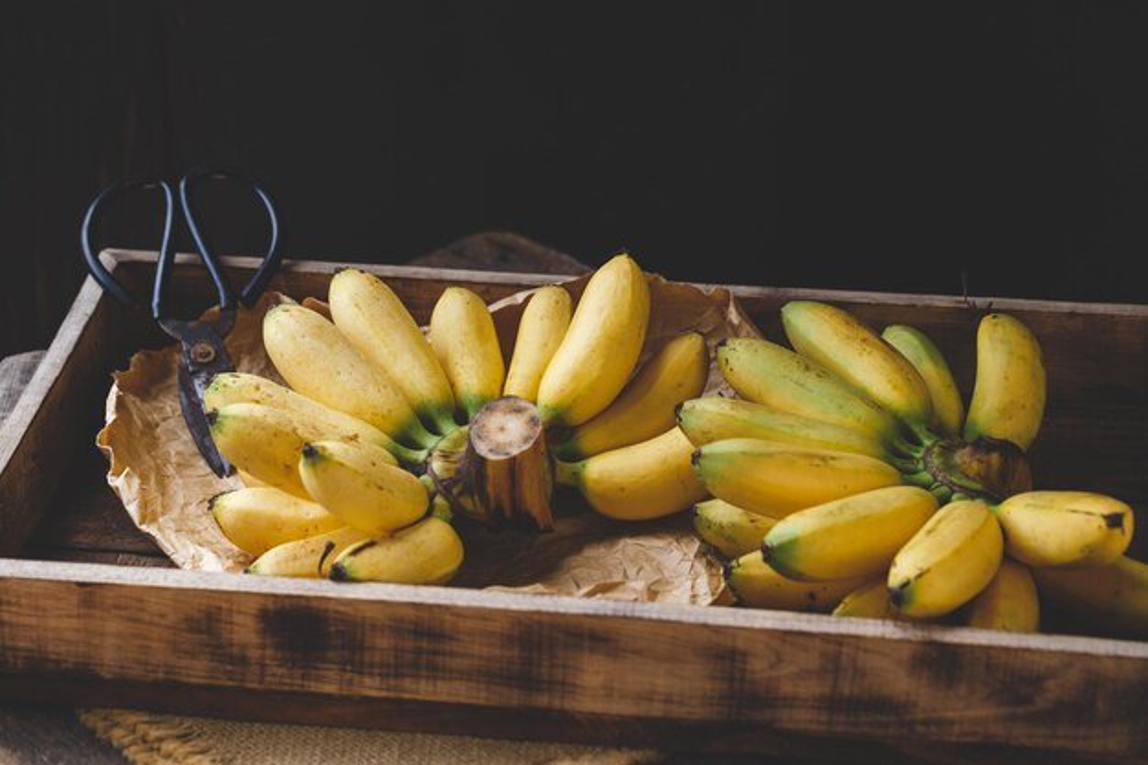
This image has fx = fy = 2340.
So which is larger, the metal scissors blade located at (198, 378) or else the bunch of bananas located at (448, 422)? the bunch of bananas
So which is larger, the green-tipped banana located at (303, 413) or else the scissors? the scissors
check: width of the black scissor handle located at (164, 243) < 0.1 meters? yep
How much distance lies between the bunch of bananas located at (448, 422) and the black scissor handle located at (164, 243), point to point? 0.23 meters
